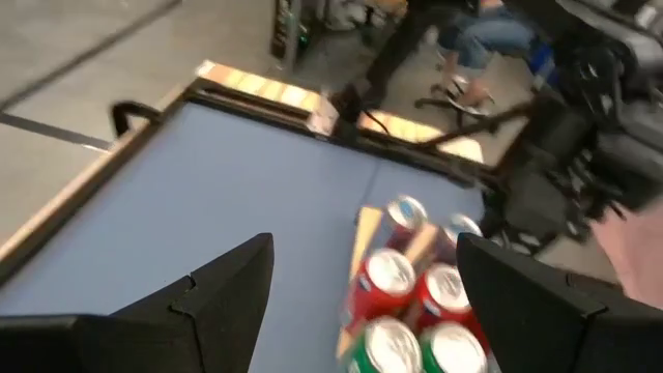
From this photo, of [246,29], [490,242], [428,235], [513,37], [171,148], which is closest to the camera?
[490,242]

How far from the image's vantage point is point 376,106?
2.279 ft

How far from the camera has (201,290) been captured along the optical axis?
68 millimetres

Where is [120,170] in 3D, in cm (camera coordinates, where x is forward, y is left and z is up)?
(58.8, 37.8, 3.5)

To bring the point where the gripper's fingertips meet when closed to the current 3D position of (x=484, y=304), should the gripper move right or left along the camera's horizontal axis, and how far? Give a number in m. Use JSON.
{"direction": "right", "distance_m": 0.030}

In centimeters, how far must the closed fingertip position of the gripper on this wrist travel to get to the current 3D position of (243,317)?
4.5

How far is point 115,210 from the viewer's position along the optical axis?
0.531 m

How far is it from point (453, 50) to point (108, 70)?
2.292 m

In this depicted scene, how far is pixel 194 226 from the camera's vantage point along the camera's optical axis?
21.60 inches

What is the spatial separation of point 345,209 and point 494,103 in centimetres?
246.4

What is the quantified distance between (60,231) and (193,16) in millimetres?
2865

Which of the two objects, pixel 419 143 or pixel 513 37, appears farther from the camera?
pixel 513 37

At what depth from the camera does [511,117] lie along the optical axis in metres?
0.688

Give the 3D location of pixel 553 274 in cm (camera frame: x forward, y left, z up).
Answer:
(7.5, -4.9, -1.9)

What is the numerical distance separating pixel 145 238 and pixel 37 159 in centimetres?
142.6

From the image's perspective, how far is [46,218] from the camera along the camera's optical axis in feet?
1.562

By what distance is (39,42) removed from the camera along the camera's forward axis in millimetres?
2037

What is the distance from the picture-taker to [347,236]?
61.2 cm

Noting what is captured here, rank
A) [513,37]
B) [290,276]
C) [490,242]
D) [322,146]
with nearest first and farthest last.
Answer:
1. [490,242]
2. [290,276]
3. [322,146]
4. [513,37]

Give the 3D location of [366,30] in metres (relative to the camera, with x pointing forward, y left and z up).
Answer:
(3.130, -0.296, 1.494)

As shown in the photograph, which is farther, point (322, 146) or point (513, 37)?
point (513, 37)

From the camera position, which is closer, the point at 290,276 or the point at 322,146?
the point at 290,276

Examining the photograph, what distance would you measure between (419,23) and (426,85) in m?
2.546

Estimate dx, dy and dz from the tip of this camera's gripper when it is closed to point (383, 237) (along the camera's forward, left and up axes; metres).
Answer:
(0.322, -0.053, -0.042)

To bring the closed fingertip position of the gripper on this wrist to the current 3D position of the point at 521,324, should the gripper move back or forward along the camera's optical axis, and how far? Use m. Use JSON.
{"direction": "back", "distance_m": 0.034}

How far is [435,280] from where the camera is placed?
1.264 feet
